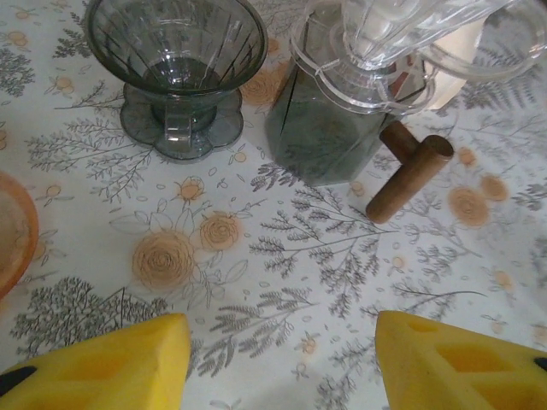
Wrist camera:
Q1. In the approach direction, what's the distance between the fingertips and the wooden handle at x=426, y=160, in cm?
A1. Close to 11.5 centimeters.

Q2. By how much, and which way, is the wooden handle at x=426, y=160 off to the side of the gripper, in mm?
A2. Roughly 84 millimeters to the right for the wooden handle at x=426, y=160.

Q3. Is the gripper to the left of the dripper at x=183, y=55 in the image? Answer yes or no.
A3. no

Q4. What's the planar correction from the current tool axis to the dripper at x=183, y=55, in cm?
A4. To line the gripper up with the dripper at x=183, y=55 in its own frame, it should move 6.9 centimeters to the left and 6.5 centimeters up.

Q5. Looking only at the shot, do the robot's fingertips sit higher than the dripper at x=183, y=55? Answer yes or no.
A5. No.

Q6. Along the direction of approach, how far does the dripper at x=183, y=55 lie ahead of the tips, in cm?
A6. Around 19.0 centimeters to go.

